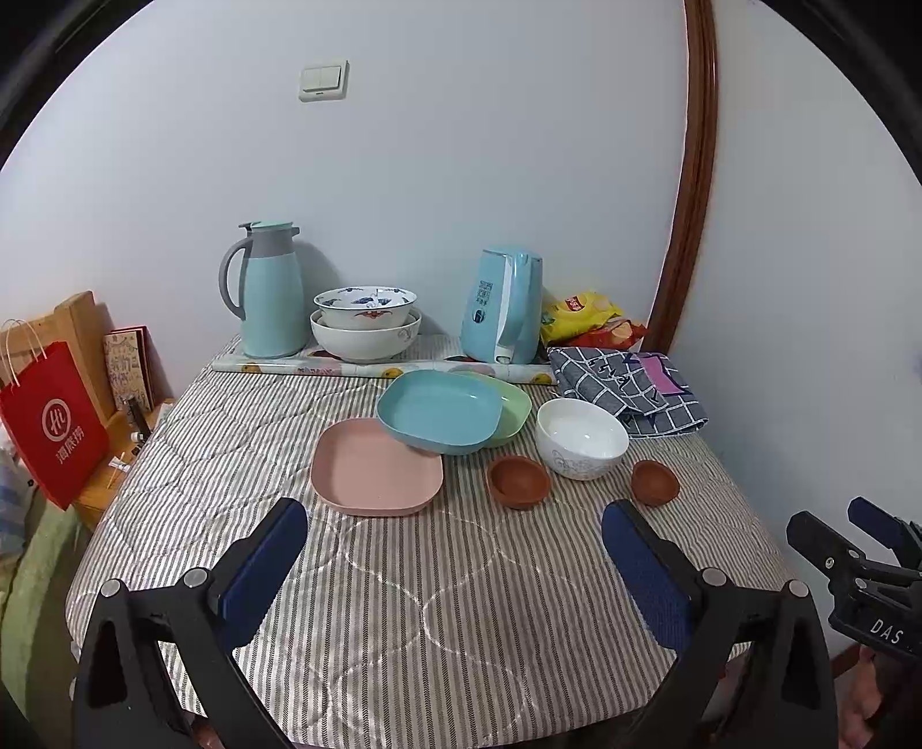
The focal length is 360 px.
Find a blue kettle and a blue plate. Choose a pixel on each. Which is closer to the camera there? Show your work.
Blue kettle: pixel (501, 326), depth ≈ 56.9 cm
Blue plate: pixel (437, 412), depth ≈ 44.0 cm
Comparison: 44.0 < 56.9
Answer: blue plate
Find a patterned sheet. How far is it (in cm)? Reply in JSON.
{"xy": [462, 623], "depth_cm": 25.8}
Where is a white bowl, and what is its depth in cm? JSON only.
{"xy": [581, 441], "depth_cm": 44.9}
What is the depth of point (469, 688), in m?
0.21
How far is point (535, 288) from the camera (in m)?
0.57
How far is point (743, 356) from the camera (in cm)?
52.5
